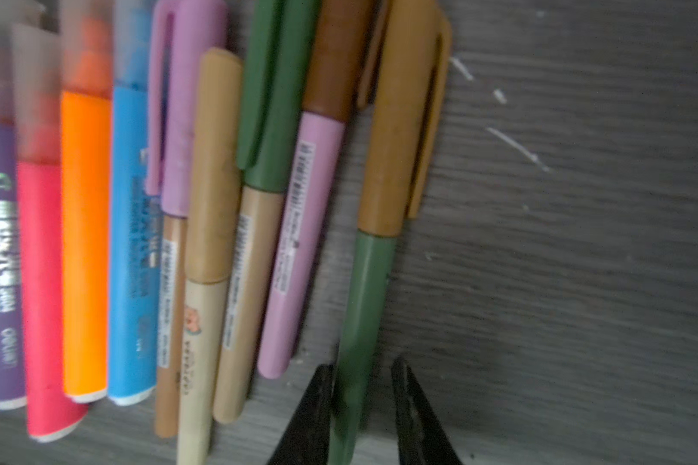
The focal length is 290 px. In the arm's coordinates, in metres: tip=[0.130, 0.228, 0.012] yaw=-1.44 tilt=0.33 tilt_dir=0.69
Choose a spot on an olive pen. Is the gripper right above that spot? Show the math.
Olive pen: pixel (363, 302)
Where the gripper would land: (363, 378)
Error right in the picture ≈ 0.001 m
Error up in the picture ≈ 0.028 m
Picture right, in the arm's axes = (cos(yaw), sin(yaw)) = (cos(-1.44), sin(-1.44)) = (0.130, -0.991)
Picture up, in the arm's axes = (-sin(yaw), cos(yaw)) = (0.991, 0.130)
Move = error right * picture right + error up * picture up = 0.001 * (0.130, -0.991) + 0.028 * (0.991, 0.130) = (0.028, 0.003) m
Goal = tip + move = (0.130, 0.228) + (0.028, 0.003) = (0.158, 0.231) m
Length of the move = sqrt(0.028^2 + 0.003^2) = 0.028 m
Lined up (within 0.02 m)? 0.028 >= 0.02, so no
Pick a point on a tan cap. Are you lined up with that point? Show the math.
Tan cap: pixel (399, 108)
Where the gripper would land: (363, 378)
Error right in the picture ≈ 0.010 m
Error up in the picture ≈ 0.078 m
Picture right, in the arm's axes = (cos(yaw), sin(yaw)) = (cos(-1.44), sin(-1.44)) = (0.130, -0.991)
Picture up, in the arm's axes = (-sin(yaw), cos(yaw)) = (0.991, 0.130)
Move = error right * picture right + error up * picture up = 0.010 * (0.130, -0.991) + 0.078 * (0.991, 0.130) = (0.079, 0.000) m
Goal = tip + move = (0.130, 0.228) + (0.079, 0.000) = (0.209, 0.228) m
Length of the move = sqrt(0.079^2 + 0.000^2) = 0.079 m
Lined up (within 0.02 m)? 0.079 >= 0.02, so no
